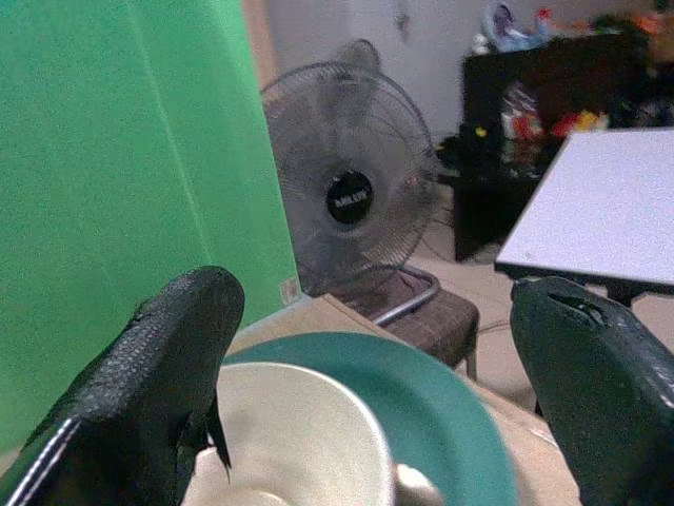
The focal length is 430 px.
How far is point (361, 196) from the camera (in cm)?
75.1
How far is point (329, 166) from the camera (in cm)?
70.4
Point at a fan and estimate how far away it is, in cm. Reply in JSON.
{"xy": [356, 162], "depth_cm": 72.3}
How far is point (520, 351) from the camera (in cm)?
9.9
